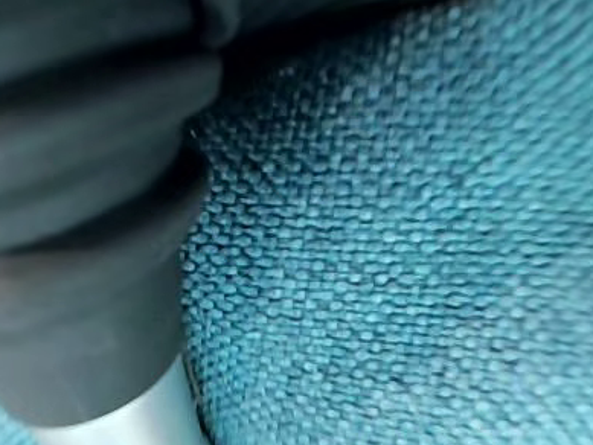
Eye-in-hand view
which of the spot at pixel 441,54 and the spot at pixel 141,208 does the camera see from farther away
spot at pixel 441,54

What's the distance to the spot at pixel 586,35 from the camera position, in metres?
0.091

the depth at the spot at pixel 5,322, in metres?
0.055

How far away does the spot at pixel 336,174 sit from the point where this was shot, in metres?
0.085

How far are the spot at pixel 336,174 and the spot at pixel 5,322 from each other, in metres?
0.058

